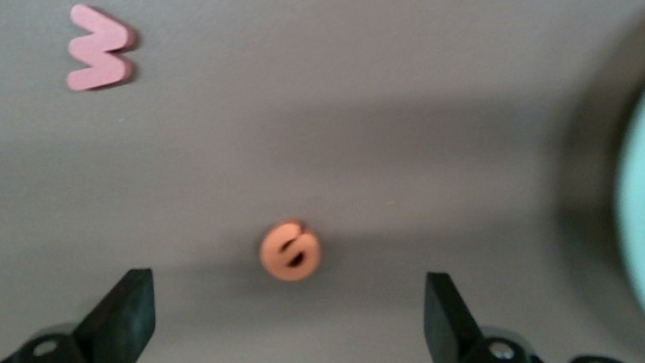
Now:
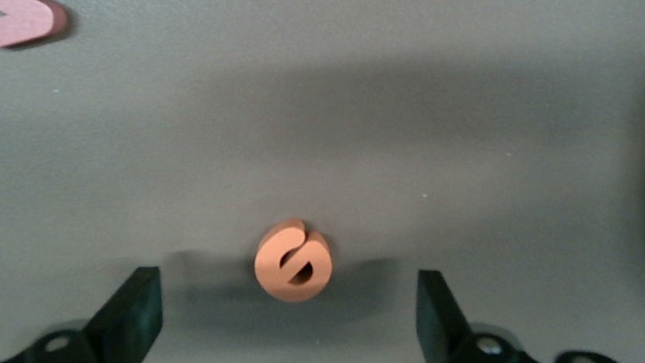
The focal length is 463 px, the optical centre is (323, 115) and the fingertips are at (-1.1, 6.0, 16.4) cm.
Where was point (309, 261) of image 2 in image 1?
[302, 250]
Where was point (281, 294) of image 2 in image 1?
[279, 274]
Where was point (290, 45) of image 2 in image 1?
[292, 91]
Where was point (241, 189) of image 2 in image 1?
[253, 194]
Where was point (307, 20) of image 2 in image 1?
[305, 73]
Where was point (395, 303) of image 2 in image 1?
[367, 283]
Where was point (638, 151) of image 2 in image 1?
[551, 170]
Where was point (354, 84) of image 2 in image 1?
[341, 118]
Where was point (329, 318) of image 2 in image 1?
[316, 294]
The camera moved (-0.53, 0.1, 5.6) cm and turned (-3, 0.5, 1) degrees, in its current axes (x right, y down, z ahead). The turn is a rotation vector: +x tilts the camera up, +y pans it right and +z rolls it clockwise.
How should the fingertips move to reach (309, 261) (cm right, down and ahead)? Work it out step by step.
In image 1: (302, 250)
Lens distortion: small
Corrected for the turn = (302, 250) rotated by (3, -0.5, -1) degrees = (300, 224)
Shift in y = 224 − 261 = -37 px
Pixels from centre = 224 − 115 = 109 px
Depth = (focal length × move down − pixels from centre × move ahead) / shift = (463 × 0.1 − 109 × 5.6) / (-37) = (46.3 − 610.4) / (-37) = -564.1 / (-37) = 15.2 cm
Right of the camera = (x − centre x) × depth / focal length = (309 − 323) × 15.2 / 463 = -0.5 cm
Down from the camera = (y − centre y) × depth / focal length = (261 − 115) × 15.2 / 463 = 4.8 cm
Offset = (right, down, depth) − fingertips = (-0.5, 4.8, 15.2) − (-1.1, 6.0, 16.4) = (0.6, -1.2, -1.2) cm
Would the fingertips close on that exact spot? maybe
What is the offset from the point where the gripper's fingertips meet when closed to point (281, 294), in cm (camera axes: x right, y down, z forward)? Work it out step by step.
In image 1: (279, 274)
Lens distortion: small
Corrected for the turn = (279, 274) rotated by (3, -0.5, -1) degrees = (278, 248)
Shift in y = 248 − 294 = -46 px
Pixels from centre = 248 − 115 = 133 px
Depth = (focal length × move down − pixels from centre × move ahead) / shift = (463 × 0.1 − 133 × 5.6) / (-46) = (46.3 − 744.8) / (-46) = -698.5 / (-46) = 15.2 cm
Right of the camera = (x − centre x) × depth / focal length = (281 − 323) × 15.2 / 463 = -1.4 cm
Down from the camera = (y − centre y) × depth / focal length = (294 − 115) × 15.2 / 463 = 5.9 cm
Offset = (right, down, depth) − fingertips = (-1.4, 5.9, 15.2) − (-1.1, 6.0, 16.4) = (-0.3, -0.1, -1.2) cm
Would the fingertips close on that exact spot? yes
